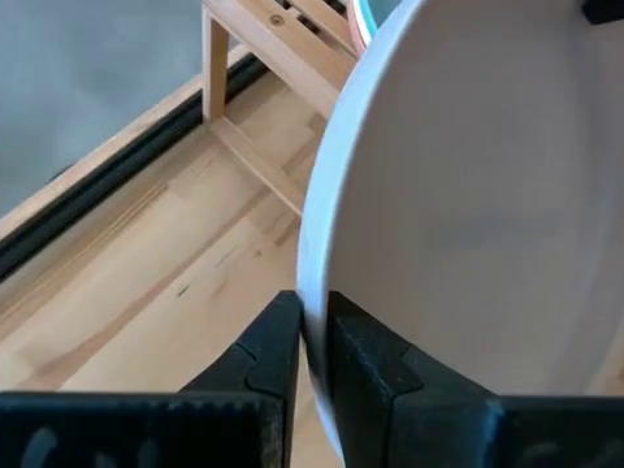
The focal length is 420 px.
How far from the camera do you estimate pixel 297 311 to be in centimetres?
9.1

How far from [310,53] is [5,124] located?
1.361m

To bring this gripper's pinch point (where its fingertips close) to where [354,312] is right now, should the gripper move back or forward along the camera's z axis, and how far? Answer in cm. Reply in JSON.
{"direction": "back", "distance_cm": 1.8}

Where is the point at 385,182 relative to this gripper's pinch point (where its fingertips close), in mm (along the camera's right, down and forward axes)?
(20, -34, 9)

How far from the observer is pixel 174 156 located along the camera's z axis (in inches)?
15.18

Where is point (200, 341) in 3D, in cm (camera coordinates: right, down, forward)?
(-9.2, 8.8, 33.9)

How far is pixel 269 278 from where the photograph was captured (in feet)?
1.213

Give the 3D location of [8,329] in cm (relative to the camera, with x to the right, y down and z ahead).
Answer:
(-23.7, 7.5, 30.6)

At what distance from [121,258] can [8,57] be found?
1.383 metres

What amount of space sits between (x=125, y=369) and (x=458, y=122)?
0.301 meters

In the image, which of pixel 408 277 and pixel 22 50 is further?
pixel 22 50

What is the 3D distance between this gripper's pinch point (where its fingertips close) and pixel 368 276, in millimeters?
21

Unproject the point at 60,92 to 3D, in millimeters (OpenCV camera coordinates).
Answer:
(-809, -455, 1284)

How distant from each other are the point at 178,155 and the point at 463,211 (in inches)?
12.03

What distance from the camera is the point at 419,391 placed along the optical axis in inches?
2.38

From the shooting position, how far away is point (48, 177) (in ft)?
3.900

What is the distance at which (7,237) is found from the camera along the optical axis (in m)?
0.315

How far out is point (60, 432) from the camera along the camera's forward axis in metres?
0.033

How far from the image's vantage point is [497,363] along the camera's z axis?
169mm

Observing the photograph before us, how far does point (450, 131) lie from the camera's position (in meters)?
0.132

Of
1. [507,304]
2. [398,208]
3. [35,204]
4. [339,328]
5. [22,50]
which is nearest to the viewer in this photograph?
[339,328]

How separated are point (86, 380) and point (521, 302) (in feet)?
0.995

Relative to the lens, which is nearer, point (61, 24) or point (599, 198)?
point (599, 198)

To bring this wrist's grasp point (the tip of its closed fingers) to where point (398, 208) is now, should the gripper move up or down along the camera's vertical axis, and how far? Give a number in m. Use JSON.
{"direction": "up", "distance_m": 0.027}

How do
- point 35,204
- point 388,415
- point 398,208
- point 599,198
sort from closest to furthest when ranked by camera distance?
point 388,415 < point 398,208 < point 599,198 < point 35,204

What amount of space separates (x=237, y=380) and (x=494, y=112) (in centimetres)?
12.3

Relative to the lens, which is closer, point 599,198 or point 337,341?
point 337,341
